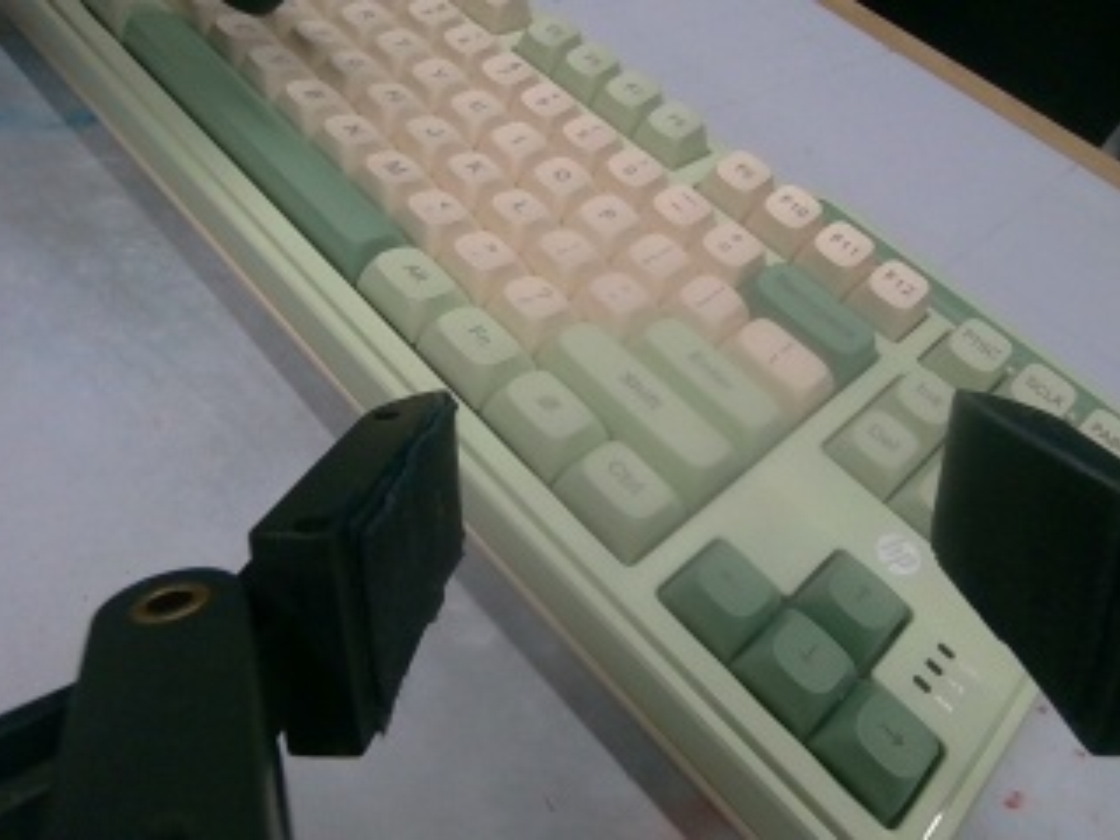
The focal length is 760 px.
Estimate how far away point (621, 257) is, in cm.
20.0
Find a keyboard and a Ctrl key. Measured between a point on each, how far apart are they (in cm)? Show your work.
Keyboard: pixel (484, 211), depth ≈ 19.8 cm
Ctrl key: pixel (610, 488), depth ≈ 15.2 cm
Offset in the image plane ≈ 7.6 cm
Depth offset = 19.8 − 15.2 = 4.6 cm
Straight-line distance = √(offset in the image plane² + depth offset²) = √(7.6² + 4.6²) = 8.9 cm
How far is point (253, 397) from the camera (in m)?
0.178
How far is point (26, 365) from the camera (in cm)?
16.8
